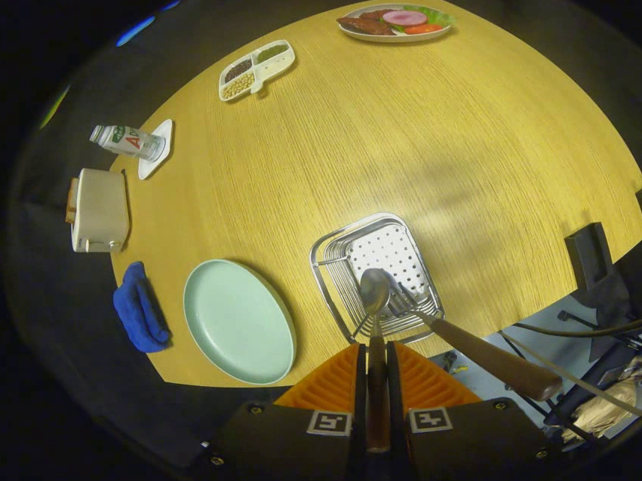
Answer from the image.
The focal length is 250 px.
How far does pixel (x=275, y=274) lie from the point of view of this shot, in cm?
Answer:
Pixel (x=275, y=274) is at a depth of 31.2 cm.
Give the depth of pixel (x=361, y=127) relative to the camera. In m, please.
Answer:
In camera coordinates, pixel (x=361, y=127) has a depth of 0.275 m.
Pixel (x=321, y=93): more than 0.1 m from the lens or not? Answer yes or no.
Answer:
yes
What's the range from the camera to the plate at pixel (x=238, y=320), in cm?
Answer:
Along the camera's viewing axis, the plate at pixel (x=238, y=320) is 33.4 cm out.
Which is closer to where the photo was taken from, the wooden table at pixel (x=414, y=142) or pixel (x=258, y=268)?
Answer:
Looking at the wooden table at pixel (x=414, y=142) and pixel (x=258, y=268), what sits nearer the lens is the wooden table at pixel (x=414, y=142).
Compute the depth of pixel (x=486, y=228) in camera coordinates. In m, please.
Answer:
In camera coordinates, pixel (x=486, y=228) has a depth of 0.216 m.
